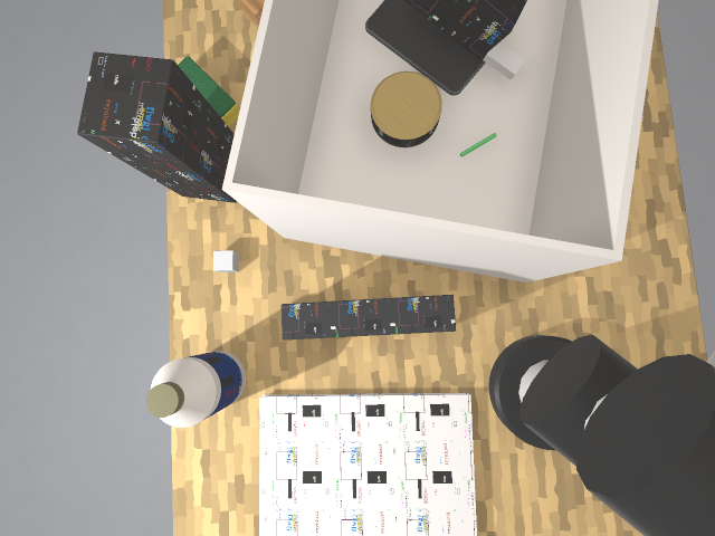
- Could you estimate how far the box seen at (368, 317) is from the camera? Answer in cm.
- 46.5 centimeters
- In the actual world, point (329, 180) is how far from the block seen at (504, 60)? Answer in cm.
- 25.5 centimeters
- Which object, the bottle seen at (196, 388) or the block seen at (504, 60), has more distance to the camera?
- The block
- Which of point (432, 252) and the phone seen at (423, 46) is at the front, depth-wise?
- Point (432, 252)
- Nearer to camera: point (133, 199), or point (291, 312)?
- Point (291, 312)
- What's the camera depth reading for point (350, 17)? Answer in cm.
- 59.1 centimeters
- Camera distance of point (491, 270)? Answer in cm.
- 50.3 centimeters
- What's the depth of point (272, 423) in this frame? Answer in cm.
- 53.2 centimeters
